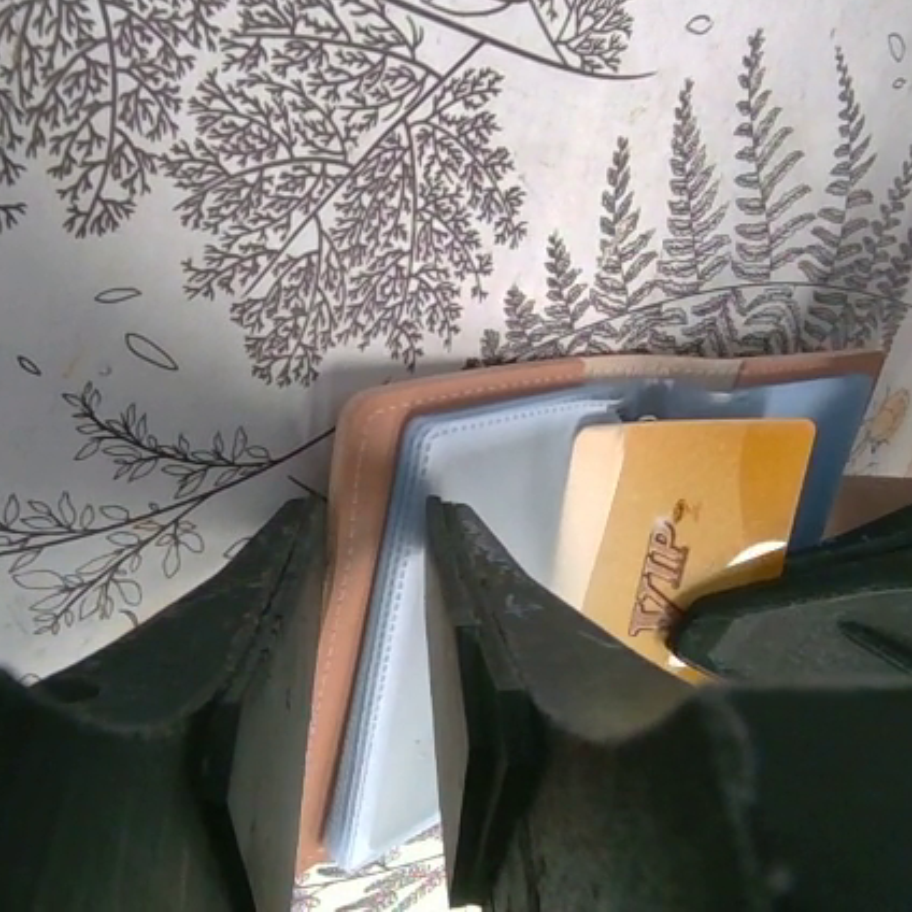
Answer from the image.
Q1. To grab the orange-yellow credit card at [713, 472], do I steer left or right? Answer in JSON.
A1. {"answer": "right"}

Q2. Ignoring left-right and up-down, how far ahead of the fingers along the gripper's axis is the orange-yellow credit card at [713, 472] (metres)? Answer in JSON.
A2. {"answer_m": 0.028}

